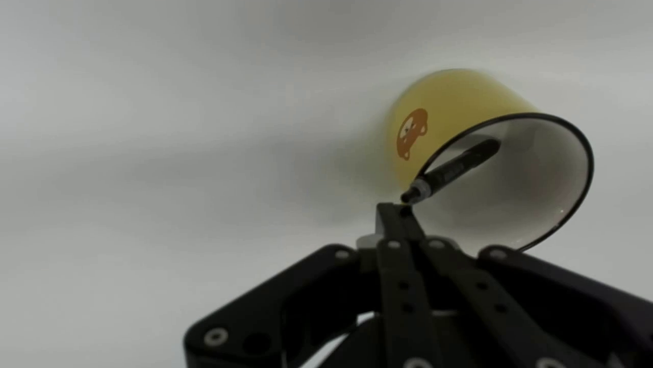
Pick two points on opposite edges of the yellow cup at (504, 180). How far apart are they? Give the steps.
Actual size ≈ 12.1 cm
Opposite edges: (390, 113), (568, 218)
Size in the image = √((568 − 390)² + (218 − 113)²) = 207 px
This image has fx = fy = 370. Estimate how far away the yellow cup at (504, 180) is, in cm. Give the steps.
Distance = focal length × actual size / size in the image = 370 × 12.1 / 207 = 21.6 cm
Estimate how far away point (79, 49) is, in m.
0.22
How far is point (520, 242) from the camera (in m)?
0.22
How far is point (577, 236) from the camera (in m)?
0.35
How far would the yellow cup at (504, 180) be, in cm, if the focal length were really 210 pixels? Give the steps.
Distance = focal length × actual size / size in the image = 210 × 12.1 / 207 = 12.3 cm
